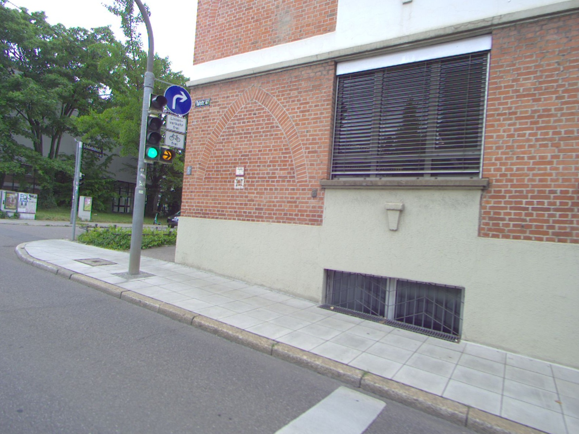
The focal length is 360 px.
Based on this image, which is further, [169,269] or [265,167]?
[169,269]

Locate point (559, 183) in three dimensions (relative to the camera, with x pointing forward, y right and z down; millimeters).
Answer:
(4644, 3624, -438)

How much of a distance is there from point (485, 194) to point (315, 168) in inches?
115

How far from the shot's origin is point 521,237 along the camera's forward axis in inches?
190

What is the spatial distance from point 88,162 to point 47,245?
31884 millimetres

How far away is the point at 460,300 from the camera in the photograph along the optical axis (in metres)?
6.02

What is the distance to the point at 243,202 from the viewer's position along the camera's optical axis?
7.68 metres

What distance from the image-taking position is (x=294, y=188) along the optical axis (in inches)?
275

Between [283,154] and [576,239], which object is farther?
[283,154]

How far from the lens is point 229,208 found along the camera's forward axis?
7.87m

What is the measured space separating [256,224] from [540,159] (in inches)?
196

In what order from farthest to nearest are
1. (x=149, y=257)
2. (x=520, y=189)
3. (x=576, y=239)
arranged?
(x=149, y=257) → (x=520, y=189) → (x=576, y=239)

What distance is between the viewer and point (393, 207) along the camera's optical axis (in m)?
5.75

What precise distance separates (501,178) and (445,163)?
0.84 m

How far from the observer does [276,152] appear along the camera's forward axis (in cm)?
727

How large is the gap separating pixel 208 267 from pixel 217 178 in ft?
6.33

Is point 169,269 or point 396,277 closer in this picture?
point 396,277

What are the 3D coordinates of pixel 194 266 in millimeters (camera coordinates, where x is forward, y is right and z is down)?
(8294, -2174, 1107)

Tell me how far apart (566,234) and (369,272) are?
9.17ft

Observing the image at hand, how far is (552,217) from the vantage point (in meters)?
4.66

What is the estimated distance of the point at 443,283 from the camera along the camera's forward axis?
5.33 m

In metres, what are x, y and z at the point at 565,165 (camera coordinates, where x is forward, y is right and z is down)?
(4.64, 3.69, -0.67)

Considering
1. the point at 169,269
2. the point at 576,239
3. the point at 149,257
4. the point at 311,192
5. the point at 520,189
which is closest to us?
the point at 576,239
